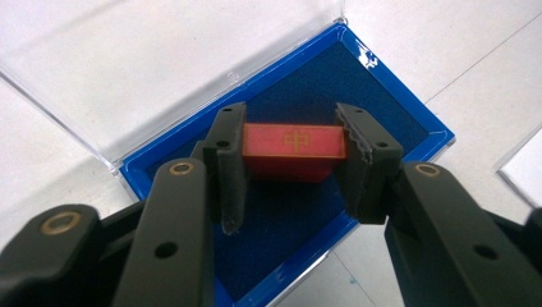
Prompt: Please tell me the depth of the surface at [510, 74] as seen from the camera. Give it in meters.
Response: 0.164 metres

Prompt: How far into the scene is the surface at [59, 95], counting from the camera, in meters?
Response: 0.143 metres

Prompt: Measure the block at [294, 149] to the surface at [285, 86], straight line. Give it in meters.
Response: 0.051 metres

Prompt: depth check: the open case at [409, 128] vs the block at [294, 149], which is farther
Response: The open case

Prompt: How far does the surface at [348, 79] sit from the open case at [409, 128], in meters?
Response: 0.038 metres

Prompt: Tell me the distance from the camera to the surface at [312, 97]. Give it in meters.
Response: 0.136 metres

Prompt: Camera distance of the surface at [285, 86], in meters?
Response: 0.136 metres

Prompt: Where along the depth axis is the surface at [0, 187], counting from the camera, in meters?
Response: 0.127 metres

